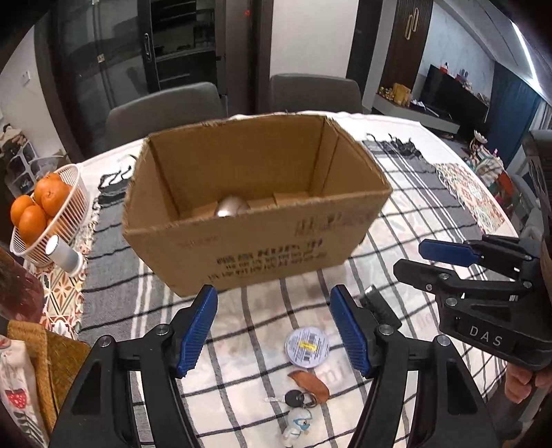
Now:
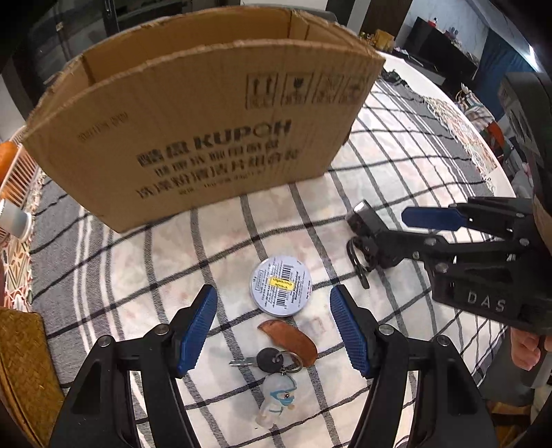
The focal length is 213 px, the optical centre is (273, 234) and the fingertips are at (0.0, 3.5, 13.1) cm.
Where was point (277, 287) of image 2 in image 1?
[304, 348]
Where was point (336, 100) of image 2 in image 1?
[356, 223]
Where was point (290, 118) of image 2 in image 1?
[323, 237]
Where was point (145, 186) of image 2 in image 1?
[215, 274]
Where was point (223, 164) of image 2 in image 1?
[273, 263]
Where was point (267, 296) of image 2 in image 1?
[297, 354]
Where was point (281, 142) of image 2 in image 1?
[314, 250]
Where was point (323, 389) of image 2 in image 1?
[331, 422]
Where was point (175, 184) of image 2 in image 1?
[236, 273]
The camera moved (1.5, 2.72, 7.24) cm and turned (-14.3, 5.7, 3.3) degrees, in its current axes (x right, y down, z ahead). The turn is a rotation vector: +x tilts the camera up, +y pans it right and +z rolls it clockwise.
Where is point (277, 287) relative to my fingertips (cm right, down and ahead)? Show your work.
Same point in image 1: (304, 348)
Lens distortion: too large to triangulate
Estimated depth ~ 16.1 cm
Right of the camera = (x - centre x) * depth / focal length = (277 - 273) * 16.1 / 213 = 0.3 cm
Down from the camera = (y - centre y) * depth / focal length = (287 - 234) * 16.1 / 213 = 4.0 cm
Offset = (right, down, depth) - fingertips = (0.3, 4.0, 16.1) - (0.0, 3.5, 13.1) = (0.3, 0.5, 3.0) cm
Between the fingers? no
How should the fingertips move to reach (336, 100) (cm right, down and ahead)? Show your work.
Same point in image 1: (356, 223)
Lens distortion: too large to triangulate
Estimated depth ~ 11.6 cm
Right of the camera ~ 4.2 cm
Down from the camera ~ -8.9 cm
Offset = (right, down, depth) - fingertips = (4.2, -8.9, 11.6) - (0.0, 3.5, 13.1) = (4.2, -12.4, -1.5) cm
Between the fingers? no
